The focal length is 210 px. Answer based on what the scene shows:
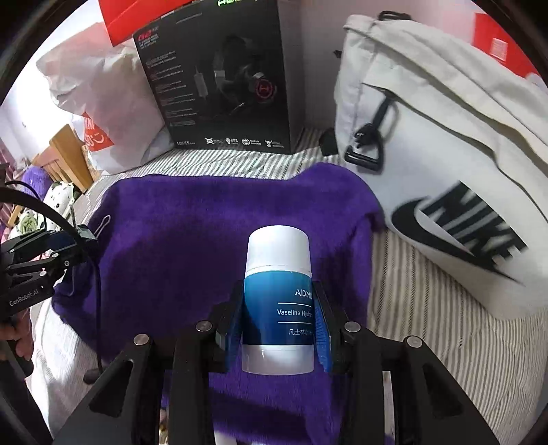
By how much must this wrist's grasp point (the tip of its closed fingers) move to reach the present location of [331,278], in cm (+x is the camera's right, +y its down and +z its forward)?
(4.2, 0.1, 3.8)

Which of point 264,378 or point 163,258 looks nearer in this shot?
point 264,378

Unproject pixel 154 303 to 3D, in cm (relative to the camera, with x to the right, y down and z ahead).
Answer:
(-11.9, 6.8, 17.0)

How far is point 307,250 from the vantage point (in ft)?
0.35

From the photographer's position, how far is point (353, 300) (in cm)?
13.4

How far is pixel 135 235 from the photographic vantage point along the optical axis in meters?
0.22

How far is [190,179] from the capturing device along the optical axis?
0.21 metres

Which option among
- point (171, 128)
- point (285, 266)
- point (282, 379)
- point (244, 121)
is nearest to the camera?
point (285, 266)

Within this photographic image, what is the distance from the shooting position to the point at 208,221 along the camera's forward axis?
0.708 ft

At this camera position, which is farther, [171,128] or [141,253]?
[171,128]

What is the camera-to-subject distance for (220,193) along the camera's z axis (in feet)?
0.69

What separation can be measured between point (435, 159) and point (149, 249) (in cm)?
28.1

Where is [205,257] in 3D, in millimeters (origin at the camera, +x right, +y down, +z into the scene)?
(-70, 24, 193)

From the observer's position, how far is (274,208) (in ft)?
0.66

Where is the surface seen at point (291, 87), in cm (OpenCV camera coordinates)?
(1.5, -17.3, 20.8)

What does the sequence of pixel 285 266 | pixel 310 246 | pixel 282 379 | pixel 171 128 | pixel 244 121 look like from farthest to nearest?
pixel 171 128 → pixel 244 121 → pixel 310 246 → pixel 282 379 → pixel 285 266

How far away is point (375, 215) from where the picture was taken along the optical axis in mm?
162

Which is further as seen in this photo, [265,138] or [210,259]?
[265,138]

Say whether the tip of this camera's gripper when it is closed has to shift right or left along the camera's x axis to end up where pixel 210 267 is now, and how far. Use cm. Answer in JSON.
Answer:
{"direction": "left", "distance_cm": 6.4}

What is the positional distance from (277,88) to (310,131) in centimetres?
12.5

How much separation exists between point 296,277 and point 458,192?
0.13 metres

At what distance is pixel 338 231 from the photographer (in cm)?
17.7

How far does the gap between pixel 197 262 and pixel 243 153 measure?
0.18m

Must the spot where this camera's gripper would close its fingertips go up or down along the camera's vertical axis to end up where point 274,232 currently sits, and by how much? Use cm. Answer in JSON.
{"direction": "up", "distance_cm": 3.7}

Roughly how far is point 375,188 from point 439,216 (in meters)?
0.06

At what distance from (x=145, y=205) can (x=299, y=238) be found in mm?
231

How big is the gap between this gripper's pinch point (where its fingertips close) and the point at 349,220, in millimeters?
83
